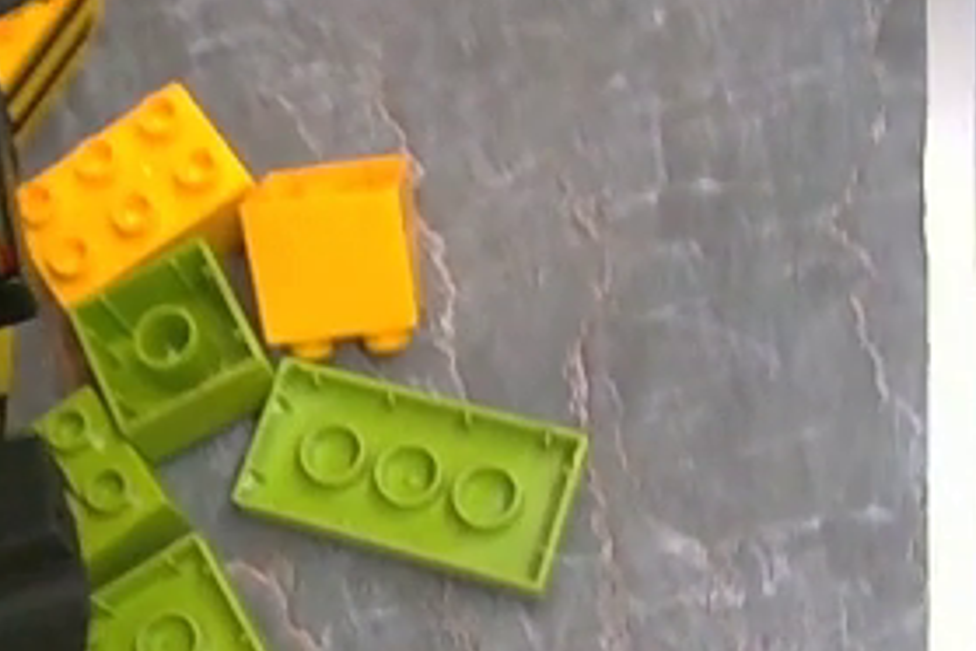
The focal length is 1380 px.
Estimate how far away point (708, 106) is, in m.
0.292
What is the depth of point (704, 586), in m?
0.263
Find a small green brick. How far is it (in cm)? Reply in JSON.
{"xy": [169, 344], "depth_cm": 28.5}
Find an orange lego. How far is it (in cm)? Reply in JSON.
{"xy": [327, 229], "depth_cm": 27.1}
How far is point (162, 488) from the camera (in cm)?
28.9
